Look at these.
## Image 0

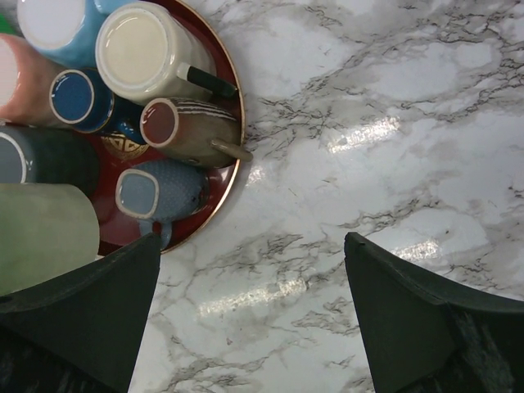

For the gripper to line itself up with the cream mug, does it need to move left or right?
left

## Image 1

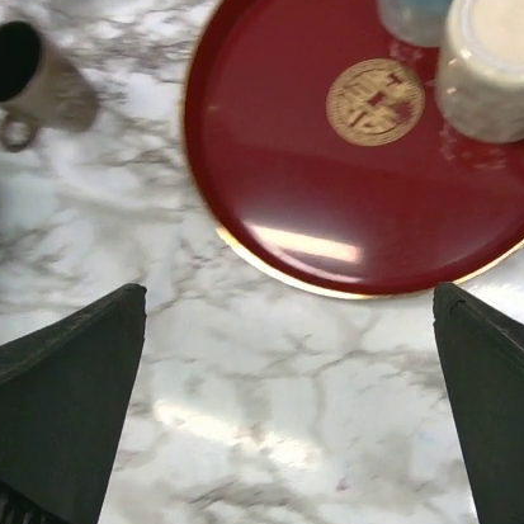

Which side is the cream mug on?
right

